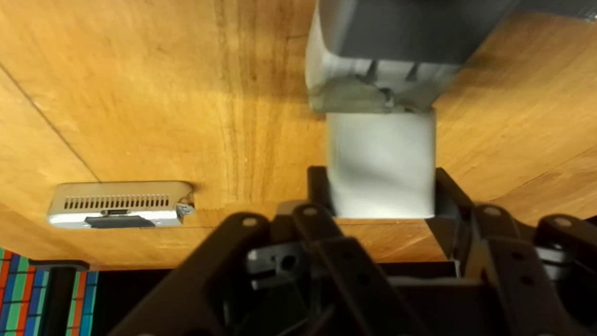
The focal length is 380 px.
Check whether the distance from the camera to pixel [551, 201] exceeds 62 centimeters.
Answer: no
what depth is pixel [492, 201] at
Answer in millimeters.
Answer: 328 millimeters
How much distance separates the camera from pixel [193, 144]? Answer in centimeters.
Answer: 21 centimeters
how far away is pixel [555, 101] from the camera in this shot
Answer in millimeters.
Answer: 185 millimeters
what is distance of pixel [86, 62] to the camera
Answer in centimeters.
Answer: 14 centimeters
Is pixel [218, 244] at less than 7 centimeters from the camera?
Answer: no
